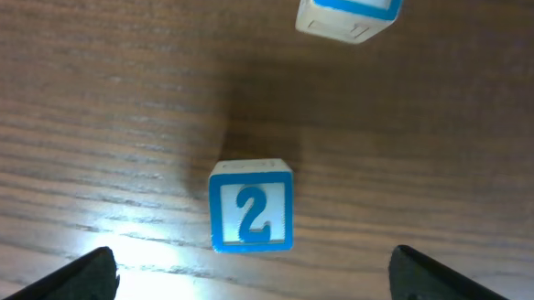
does the gripper's pointing line pass within 2 inches of the block @ (250, 183)
(Y/N)
Y
